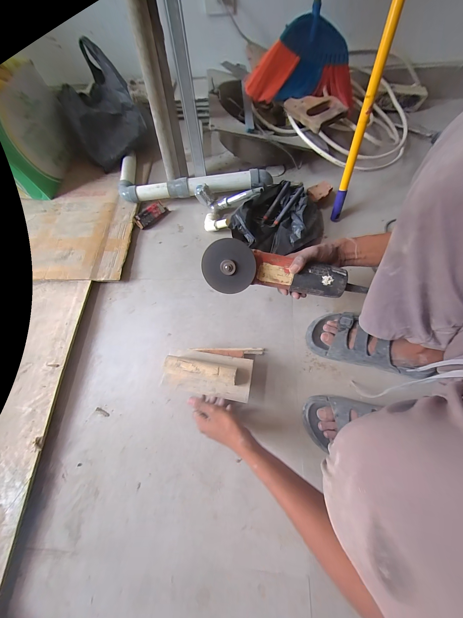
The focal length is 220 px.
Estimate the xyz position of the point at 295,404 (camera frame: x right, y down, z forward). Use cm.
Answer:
(14.6, 21.8, 50.4)

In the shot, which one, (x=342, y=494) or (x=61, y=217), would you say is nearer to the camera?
(x=342, y=494)

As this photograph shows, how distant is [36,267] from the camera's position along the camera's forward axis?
0.63m

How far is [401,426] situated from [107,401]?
0.58 m

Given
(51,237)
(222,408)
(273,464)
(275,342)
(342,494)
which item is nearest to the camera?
(342,494)

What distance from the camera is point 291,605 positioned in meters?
0.39

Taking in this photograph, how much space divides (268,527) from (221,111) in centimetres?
97.8

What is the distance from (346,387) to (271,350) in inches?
7.26

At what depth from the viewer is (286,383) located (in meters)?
0.52

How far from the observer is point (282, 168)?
748 millimetres

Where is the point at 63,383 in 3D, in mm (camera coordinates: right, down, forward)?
(-411, 181, 541)

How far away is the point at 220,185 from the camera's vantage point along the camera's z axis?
0.68 m

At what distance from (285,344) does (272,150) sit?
578mm

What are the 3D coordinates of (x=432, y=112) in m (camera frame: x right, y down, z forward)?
(0.757, -0.740, 0.835)

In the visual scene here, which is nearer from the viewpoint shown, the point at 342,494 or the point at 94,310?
the point at 342,494

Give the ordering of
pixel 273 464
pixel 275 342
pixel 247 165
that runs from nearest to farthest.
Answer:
1. pixel 273 464
2. pixel 275 342
3. pixel 247 165

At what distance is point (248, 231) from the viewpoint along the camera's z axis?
1.808 ft

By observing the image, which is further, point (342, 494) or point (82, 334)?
point (82, 334)

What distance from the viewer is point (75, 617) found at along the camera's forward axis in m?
0.40

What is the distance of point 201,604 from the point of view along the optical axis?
392 mm

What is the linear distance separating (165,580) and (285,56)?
3.996ft

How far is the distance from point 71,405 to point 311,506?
537 millimetres

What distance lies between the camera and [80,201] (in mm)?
727
